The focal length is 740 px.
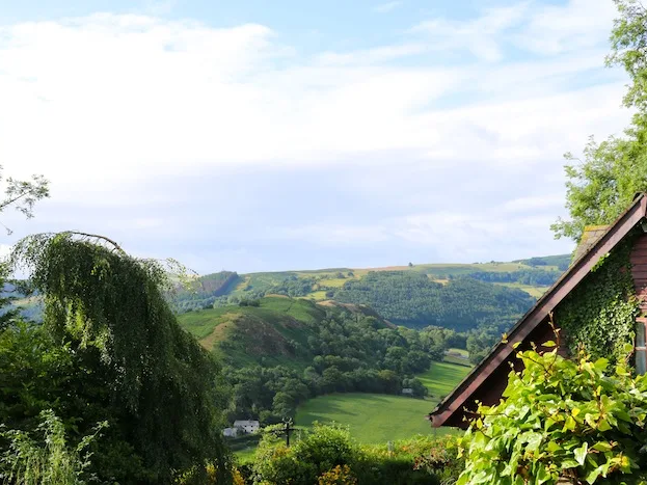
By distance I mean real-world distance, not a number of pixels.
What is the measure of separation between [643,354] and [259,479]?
36.2 ft

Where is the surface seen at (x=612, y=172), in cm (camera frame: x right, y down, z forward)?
(1182, -285, 2998)

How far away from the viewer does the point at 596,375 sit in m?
3.30

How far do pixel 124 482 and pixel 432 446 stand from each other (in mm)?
10767

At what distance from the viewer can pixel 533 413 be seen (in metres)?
3.26

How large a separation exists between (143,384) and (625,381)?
40.5 feet

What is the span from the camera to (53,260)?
46.9 ft

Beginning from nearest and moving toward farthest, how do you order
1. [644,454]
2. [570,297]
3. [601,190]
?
[644,454], [570,297], [601,190]

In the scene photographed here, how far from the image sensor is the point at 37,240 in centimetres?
1447

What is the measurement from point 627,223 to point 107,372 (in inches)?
392

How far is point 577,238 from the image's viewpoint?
31.0 metres

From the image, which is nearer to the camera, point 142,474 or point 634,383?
point 634,383

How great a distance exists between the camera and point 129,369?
46.5ft

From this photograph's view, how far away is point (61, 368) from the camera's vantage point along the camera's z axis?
14193 mm

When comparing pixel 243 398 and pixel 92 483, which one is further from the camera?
pixel 243 398

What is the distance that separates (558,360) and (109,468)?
11.3 metres

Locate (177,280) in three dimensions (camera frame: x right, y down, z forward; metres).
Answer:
(-3.07, 0.81, 15.51)

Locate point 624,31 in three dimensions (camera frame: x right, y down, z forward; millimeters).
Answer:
(11077, -7754, 26933)

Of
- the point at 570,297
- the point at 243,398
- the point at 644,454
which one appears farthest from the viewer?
the point at 243,398

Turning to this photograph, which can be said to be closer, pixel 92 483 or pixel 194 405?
pixel 92 483

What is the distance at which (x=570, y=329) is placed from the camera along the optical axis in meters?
12.1

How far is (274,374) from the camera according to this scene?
241 feet

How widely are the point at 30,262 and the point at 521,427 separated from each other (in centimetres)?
1292
